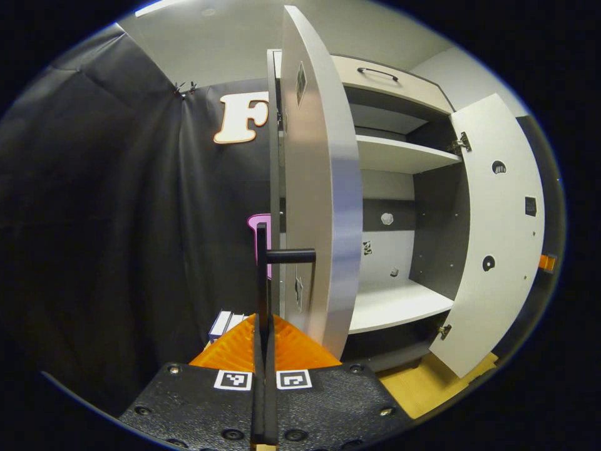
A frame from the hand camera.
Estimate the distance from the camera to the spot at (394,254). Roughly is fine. Looks like 27 inches.
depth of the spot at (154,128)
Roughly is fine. 19 inches or so.
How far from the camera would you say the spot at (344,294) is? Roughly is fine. It's roughly 4 inches from the lens.
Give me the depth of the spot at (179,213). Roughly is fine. Somewhere near 27 inches.
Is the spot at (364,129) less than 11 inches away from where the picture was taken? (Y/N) N.
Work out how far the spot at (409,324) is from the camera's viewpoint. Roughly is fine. Roughly 25 inches.
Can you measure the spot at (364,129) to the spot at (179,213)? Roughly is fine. It comes to 32 inches.
